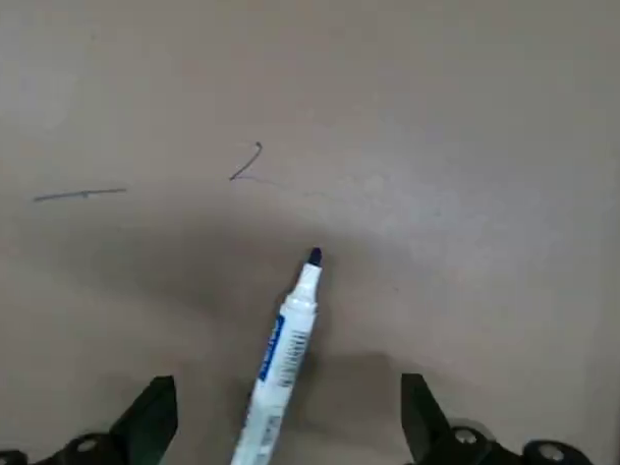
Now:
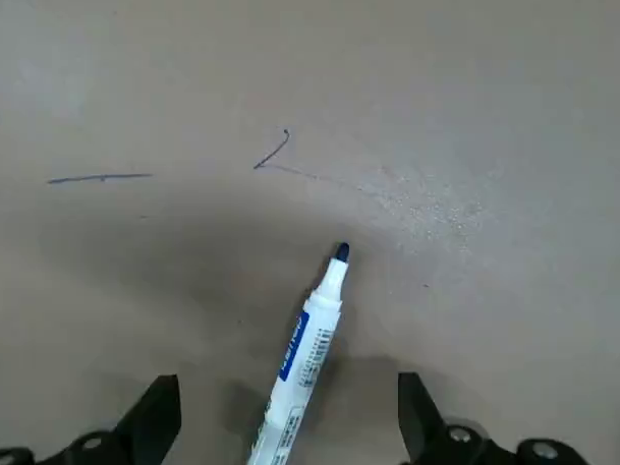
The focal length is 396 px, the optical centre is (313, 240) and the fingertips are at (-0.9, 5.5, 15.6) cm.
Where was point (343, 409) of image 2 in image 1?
[322, 406]
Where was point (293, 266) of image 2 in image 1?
[269, 271]
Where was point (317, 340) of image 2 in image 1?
[293, 341]
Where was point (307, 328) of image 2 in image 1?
[284, 330]
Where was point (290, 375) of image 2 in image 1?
[269, 376]
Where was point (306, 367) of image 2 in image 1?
[285, 368]
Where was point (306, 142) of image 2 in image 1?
[278, 154]
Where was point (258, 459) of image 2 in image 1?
[242, 457]
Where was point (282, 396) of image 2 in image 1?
[262, 396]
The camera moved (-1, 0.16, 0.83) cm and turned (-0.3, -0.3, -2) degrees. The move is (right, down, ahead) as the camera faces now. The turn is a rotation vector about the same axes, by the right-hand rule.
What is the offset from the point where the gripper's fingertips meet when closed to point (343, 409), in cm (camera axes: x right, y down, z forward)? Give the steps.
Same point in image 1: (322, 406)
Lens distortion: small
Corrected for the turn = (322, 406) rotated by (0.3, 0.3, 2) degrees = (318, 404)
Disparity in x = 318 - 343 = -25 px
Pixels from centre = 318 - 313 = 5 px
Depth = (focal length * move right - pixels from centre * move ahead) / disparity = (396 * (-1) - 5 * 0.83) / (-25) = (-396 - 4.15) / (-25) = -400.15 / (-25) = 16.0 cm
Right of the camera = (x - centre x) * depth / focal length = (343 - 313) * 16.0 / 396 = 1.2 cm
Down from the camera = (y - centre y) * depth / focal length = (409 - 240) * 16.0 / 396 = 6.8 cm
Offset = (right, down, depth) - fingertips = (1.2, 6.8, 16.0) - (-0.9, 5.5, 15.6) = (2.1, 1.3, 0.4) cm
If I closed now, would that point be between the fingertips? maybe
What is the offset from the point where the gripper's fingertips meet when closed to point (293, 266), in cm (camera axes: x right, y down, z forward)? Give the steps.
Same point in image 1: (269, 271)
Lens distortion: small
Corrected for the turn = (269, 271) rotated by (0.3, 0.3, 2) degrees = (270, 267)
Disparity in x = 270 - 293 = -23 px
Pixels from centre = 270 - 313 = -43 px
Depth = (focal length * move right - pixels from centre * move ahead) / disparity = (396 * (-1) - (-43) * 0.83) / (-23) = (-396 - (-35.69)) / (-23) = -360.31 / (-23) = 15.7 cm
Right of the camera = (x - centre x) * depth / focal length = (293 - 313) * 15.7 / 396 = -0.8 cm
Down from the camera = (y - centre y) * depth / focal length = (266 - 240) * 15.7 / 396 = 1.0 cm
Offset = (right, down, depth) - fingertips = (-0.8, 1.0, 15.7) - (-0.9, 5.5, 15.6) = (0.1, -4.5, 0.1) cm
If I closed now, would that point be between the fingertips? no
